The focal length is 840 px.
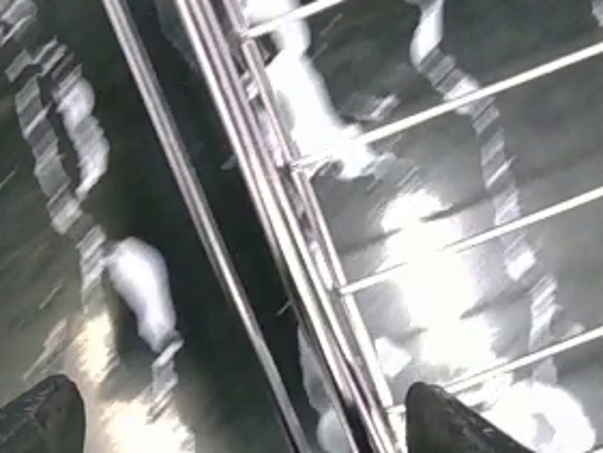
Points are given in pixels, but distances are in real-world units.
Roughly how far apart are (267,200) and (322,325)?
35mm

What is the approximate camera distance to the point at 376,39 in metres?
0.209

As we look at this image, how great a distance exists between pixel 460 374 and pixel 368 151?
6.2 centimetres

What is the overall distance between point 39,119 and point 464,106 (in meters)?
0.105

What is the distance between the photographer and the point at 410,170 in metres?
0.212

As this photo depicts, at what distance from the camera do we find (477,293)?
21.5 cm

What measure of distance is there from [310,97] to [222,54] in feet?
0.078

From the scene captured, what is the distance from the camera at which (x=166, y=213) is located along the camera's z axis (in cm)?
20.9

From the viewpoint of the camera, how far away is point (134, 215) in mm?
208

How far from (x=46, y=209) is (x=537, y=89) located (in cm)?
12.5

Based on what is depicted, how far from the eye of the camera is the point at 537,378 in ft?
0.716

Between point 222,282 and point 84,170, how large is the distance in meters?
0.044

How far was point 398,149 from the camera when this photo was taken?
212mm

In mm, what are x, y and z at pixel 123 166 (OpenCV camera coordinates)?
(-44, -15, 207)

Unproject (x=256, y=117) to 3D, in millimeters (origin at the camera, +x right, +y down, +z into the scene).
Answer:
(-11, -27, 208)

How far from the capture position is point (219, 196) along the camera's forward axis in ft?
0.686

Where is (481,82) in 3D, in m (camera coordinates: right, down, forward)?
(0.044, -0.035, 0.212)

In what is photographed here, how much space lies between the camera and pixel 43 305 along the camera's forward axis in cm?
20.8
